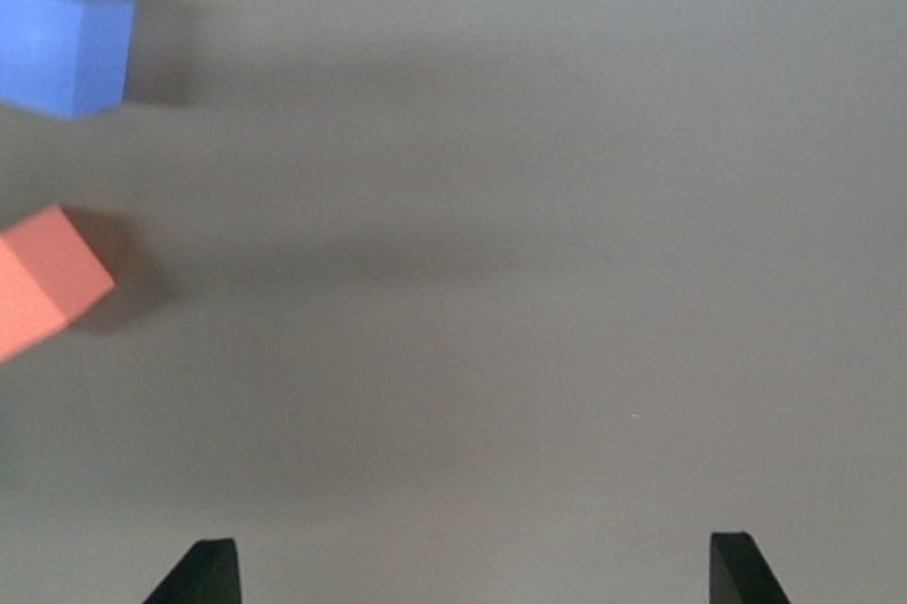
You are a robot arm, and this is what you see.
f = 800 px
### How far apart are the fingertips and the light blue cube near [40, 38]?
about 37.6 cm

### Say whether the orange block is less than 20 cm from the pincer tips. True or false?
false

